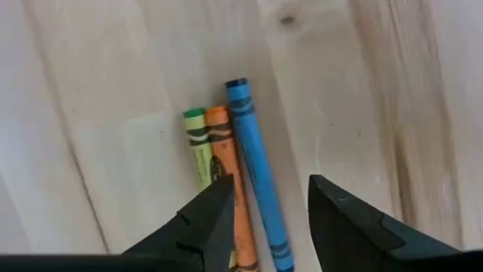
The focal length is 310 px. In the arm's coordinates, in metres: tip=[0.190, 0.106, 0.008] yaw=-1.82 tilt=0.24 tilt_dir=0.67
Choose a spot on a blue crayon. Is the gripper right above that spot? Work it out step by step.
Blue crayon: at (259, 197)
Spot straight below the gripper: (280, 178)
Gap right in the picture ≈ -0.007 m
Gap up in the picture ≈ -0.007 m
Picture right, in the arm's axes = (cos(yaw), sin(yaw)) = (cos(-1.82), sin(-1.82)) = (-0.247, -0.969)
Picture up, in the arm's axes = (-sin(yaw), cos(yaw)) = (0.969, -0.247)
Move = gap right × picture right + gap up × picture up = -0.007 × (-0.247, -0.969) + (-0.007) × (0.969, -0.247) = (-0.005, 0.009) m
Goal = tip + move = (0.190, 0.106) + (-0.005, 0.009) = (0.185, 0.115) m
Length of the move = √((-0.005)² + 0.009²) = 0.010 m
Lined up (within 0.02 m)? 0.010 < 0.02, so yes
